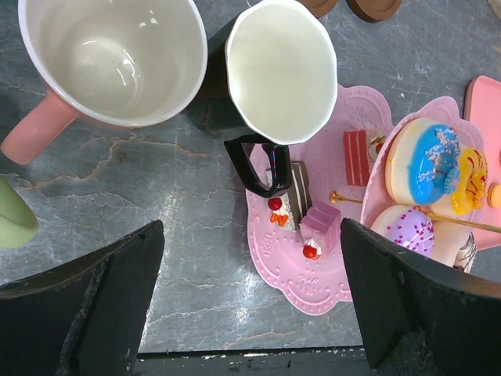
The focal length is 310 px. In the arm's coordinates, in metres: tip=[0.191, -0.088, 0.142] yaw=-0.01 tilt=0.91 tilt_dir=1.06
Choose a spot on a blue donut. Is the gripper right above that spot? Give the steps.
Blue donut: at (434, 171)
Going straight down, the gripper lands at: (169, 198)
Error right in the image ~ 0.151 m
Error up in the image ~ 0.025 m
Image right, in the arm's axes = (cos(yaw), sin(yaw)) = (cos(-0.01), sin(-0.01)) = (1.000, -0.010)
Image up, in the arm's axes = (-sin(yaw), cos(yaw)) = (0.010, 1.000)
Move = error right * image right + error up * image up = 0.151 * (1.000, -0.010) + 0.025 * (0.010, 1.000) = (0.151, 0.023) m
Target = tip + move = (0.191, -0.088) + (0.151, 0.023) = (0.342, -0.065) m
Length of the move = sqrt(0.151**2 + 0.023**2) = 0.153 m
Lined up (within 0.02 m)? 0.153 >= 0.02, so no
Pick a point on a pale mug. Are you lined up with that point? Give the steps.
Pale mug: at (119, 63)
Going straight down, the gripper lands at: (169, 198)
Error right in the image ~ -0.038 m
Error up in the image ~ 0.106 m
Image right, in the arm's axes = (cos(yaw), sin(yaw)) = (cos(-0.01), sin(-0.01)) = (1.000, -0.010)
Image up, in the arm's axes = (-sin(yaw), cos(yaw)) = (0.010, 1.000)
Move = error right * image right + error up * image up = -0.038 * (1.000, -0.010) + 0.106 * (0.010, 1.000) = (-0.037, 0.106) m
Target = tip + move = (0.191, -0.088) + (-0.037, 0.106) = (0.154, 0.018) m
Length of the move = sqrt((-0.037)**2 + 0.106**2) = 0.112 m
Lined up (within 0.02 m)? 0.112 >= 0.02, so no
